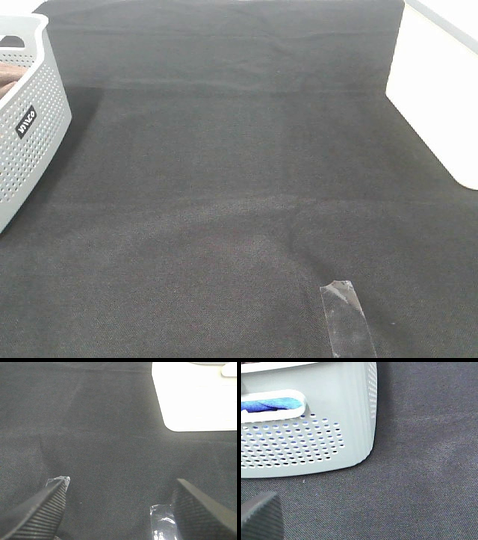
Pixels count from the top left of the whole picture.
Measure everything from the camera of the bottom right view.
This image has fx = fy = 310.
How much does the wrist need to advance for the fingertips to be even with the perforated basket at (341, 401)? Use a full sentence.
Measured along the approach axis, the fingertips are short of the perforated basket at (341, 401) by 21.2 cm.
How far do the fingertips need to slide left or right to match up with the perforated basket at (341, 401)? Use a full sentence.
Seen from the wrist camera, the perforated basket at (341, 401) is offset from the fingertips by 6.3 cm to the left.
